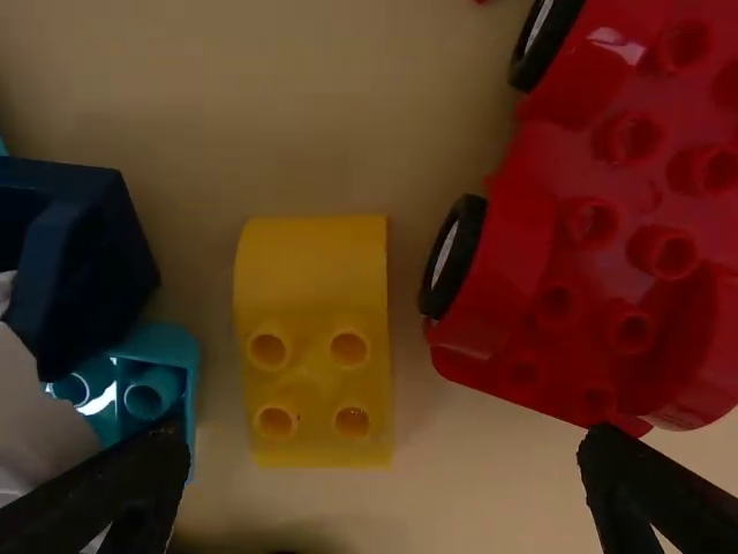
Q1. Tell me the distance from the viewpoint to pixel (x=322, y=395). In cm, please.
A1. Estimated at 9.4 cm.

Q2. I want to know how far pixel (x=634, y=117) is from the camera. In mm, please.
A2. Somewhere near 78 mm.

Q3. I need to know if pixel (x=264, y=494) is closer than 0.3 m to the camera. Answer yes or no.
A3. yes

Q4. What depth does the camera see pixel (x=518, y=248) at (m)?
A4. The depth is 0.079 m.

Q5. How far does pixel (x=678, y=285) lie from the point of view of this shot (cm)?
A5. It's about 8.7 cm away.

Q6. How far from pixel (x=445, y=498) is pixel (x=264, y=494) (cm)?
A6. approx 5.2 cm

